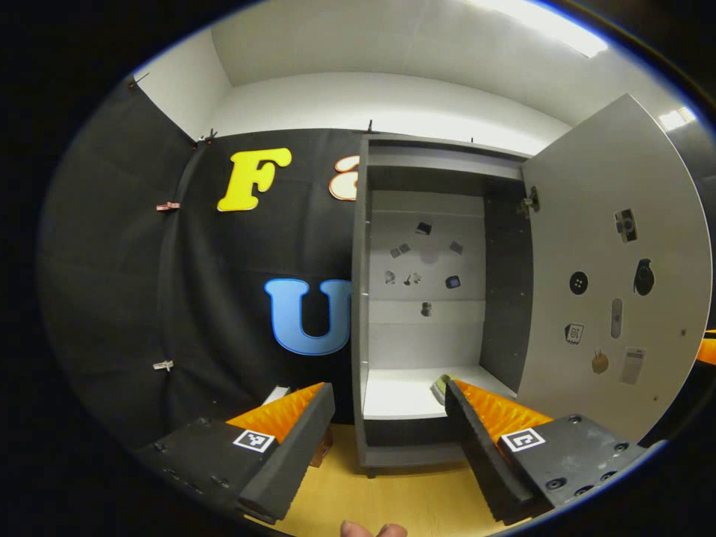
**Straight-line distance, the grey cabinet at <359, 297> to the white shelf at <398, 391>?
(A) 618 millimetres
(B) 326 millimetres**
B

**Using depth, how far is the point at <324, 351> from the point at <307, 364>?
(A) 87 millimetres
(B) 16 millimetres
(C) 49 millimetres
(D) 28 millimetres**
A

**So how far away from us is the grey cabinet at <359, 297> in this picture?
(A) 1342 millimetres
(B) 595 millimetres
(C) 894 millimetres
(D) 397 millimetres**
D

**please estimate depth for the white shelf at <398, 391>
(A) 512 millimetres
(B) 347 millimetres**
A

